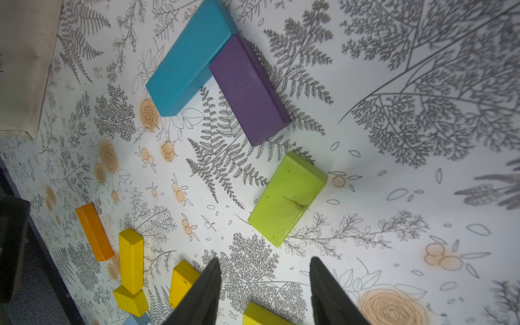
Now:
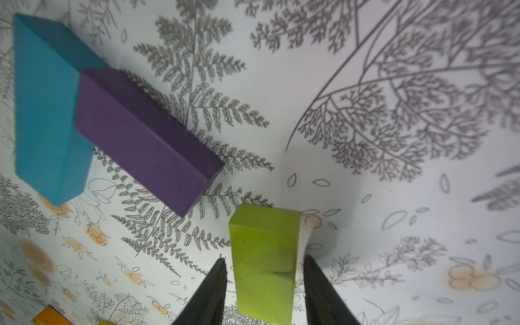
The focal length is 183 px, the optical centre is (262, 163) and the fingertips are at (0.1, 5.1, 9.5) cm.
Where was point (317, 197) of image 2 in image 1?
[348, 163]
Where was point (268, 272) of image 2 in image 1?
[289, 199]
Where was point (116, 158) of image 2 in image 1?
[226, 93]
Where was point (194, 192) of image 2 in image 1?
[270, 129]
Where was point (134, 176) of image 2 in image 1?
[233, 108]
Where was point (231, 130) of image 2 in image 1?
[305, 100]
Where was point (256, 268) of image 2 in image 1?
[283, 192]
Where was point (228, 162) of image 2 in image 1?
[294, 121]
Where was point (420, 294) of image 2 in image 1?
[400, 262]
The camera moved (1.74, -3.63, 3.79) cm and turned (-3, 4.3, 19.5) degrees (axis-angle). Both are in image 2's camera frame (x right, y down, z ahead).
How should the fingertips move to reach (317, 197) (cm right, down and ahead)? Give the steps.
In image 1: (348, 163)
Lens distortion: small
Corrected for the turn = (348, 163) rotated by (3, -4.3, -19.5) degrees = (326, 128)
Parallax in y = 128 − 197 = -69 px
Pixels from centre = 128 − 163 = -35 px
Depth = (focal length × move down − pixels from centre × move ahead) ÷ parallax = (183 × (-3.63) − (-35) × 3.79) ÷ (-69) = (-664.29 − (-132.65)) ÷ (-69) = -531.64 ÷ (-69) = 7.7 cm
Right of the camera = (x − centre x) × depth ÷ focal length = (317 − 262) × 7.7 ÷ 183 = 2.3 cm
Down from the camera = (y − centre y) × depth ÷ focal length = (197 − 163) × 7.7 ÷ 183 = 1.4 cm
Offset = (right, down, depth) − fingertips = (2.3, 1.4, 7.7) − (0.1, 5.1, 9.5) = (2.2, -3.7, -1.8) cm
Between the fingers? no
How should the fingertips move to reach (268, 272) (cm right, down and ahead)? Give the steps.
In image 1: (289, 199)
Lens distortion: small
Corrected for the turn = (289, 199) rotated by (3, -4.3, -19.5) degrees = (284, 180)
Parallax in y = 180 − 272 = -92 px
Pixels from centre = 180 − 163 = 17 px
Depth = (focal length × move down − pixels from centre × move ahead) ÷ parallax = (183 × (-3.63) − 17 × 3.79) ÷ (-92) = (-664.29 − 64.43) ÷ (-92) = -728.72 ÷ (-92) = 7.9 cm
Right of the camera ≈ 0.3 cm
Down from the camera ≈ 4.4 cm
Offset = (right, down, depth) − fingertips = (0.3, 4.4, 7.9) − (0.1, 5.1, 9.5) = (0.2, -0.7, -1.6) cm
Between the fingers? maybe
